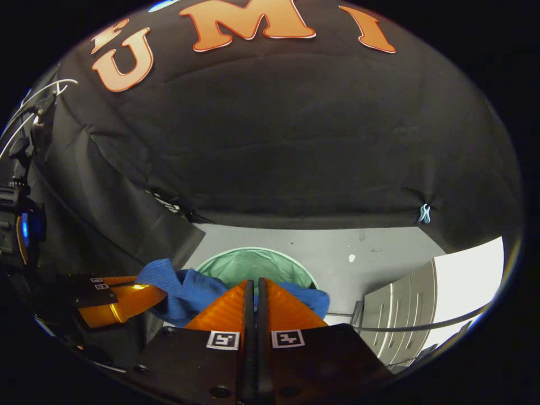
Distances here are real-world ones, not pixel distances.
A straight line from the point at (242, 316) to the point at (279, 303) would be 2.8 centimetres long.
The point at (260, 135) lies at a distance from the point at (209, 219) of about 73.3 centimetres.
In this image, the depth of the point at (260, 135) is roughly 62.0 centimetres.
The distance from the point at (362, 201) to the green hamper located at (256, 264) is 66.3 centimetres.
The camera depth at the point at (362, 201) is 86.9 centimetres.
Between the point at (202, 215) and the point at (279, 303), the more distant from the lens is the point at (202, 215).
